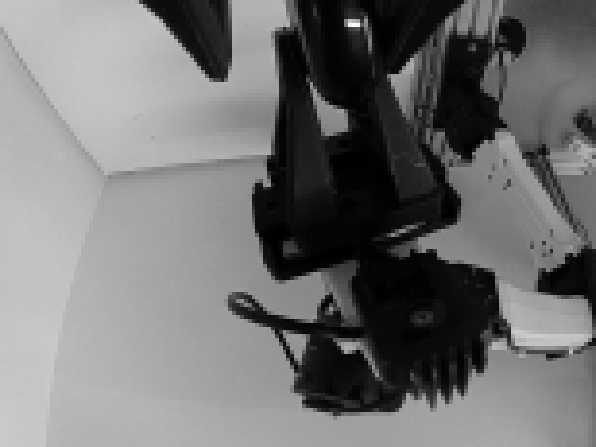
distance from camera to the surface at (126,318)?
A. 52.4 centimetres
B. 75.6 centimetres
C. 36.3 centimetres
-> A
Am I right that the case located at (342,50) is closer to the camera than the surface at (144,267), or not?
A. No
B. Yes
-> B
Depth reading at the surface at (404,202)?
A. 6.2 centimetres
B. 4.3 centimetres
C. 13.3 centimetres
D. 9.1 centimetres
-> C
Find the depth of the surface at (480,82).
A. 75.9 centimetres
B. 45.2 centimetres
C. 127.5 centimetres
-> B
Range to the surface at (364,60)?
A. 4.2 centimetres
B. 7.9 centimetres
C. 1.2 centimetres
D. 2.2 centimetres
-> B
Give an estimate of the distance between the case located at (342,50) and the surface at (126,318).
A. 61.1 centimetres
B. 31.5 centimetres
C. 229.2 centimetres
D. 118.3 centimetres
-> A
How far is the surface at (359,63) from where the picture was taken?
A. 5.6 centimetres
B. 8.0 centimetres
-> B
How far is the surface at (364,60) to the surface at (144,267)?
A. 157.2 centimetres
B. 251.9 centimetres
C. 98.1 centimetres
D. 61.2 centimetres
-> D
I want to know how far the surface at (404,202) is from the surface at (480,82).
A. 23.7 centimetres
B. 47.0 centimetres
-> B
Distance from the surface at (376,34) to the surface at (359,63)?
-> 1.0 centimetres
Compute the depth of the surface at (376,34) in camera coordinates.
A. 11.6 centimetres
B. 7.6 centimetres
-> B
